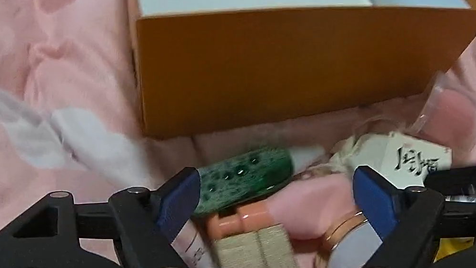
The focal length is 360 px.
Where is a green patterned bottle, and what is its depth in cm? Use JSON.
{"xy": [246, 176], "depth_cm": 23.2}
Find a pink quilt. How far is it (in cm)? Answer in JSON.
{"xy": [13, 37], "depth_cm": 22.4}
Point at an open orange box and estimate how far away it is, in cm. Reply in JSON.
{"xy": [299, 61], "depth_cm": 22.7}
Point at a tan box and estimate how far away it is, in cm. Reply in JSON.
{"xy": [255, 247], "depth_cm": 18.6}
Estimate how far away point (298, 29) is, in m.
0.203
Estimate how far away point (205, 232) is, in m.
0.222
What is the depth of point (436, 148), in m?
0.272
